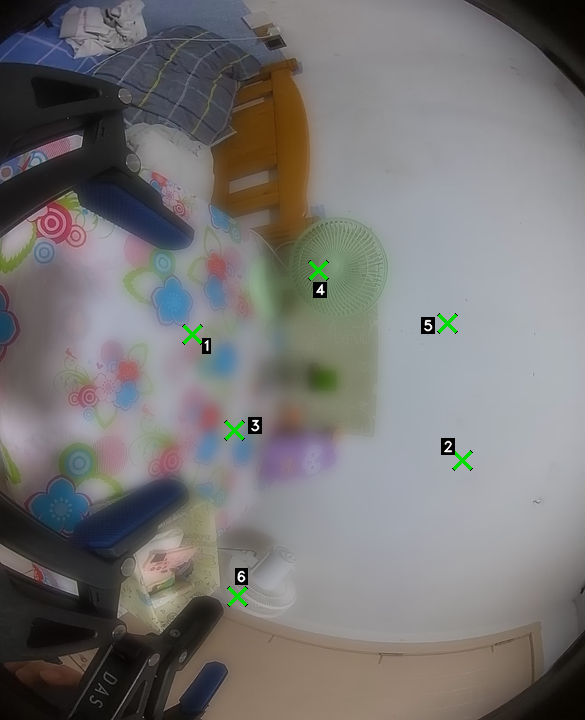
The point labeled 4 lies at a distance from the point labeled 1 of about 27.4 cm.
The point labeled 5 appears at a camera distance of 62.1 cm.
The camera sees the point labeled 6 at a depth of 62.7 cm.
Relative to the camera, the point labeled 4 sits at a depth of 52.7 cm.
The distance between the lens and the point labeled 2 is 61.7 cm.
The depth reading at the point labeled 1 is 46.9 cm.
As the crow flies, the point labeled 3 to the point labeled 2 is 64.2 cm.
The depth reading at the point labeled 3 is 59.3 cm.
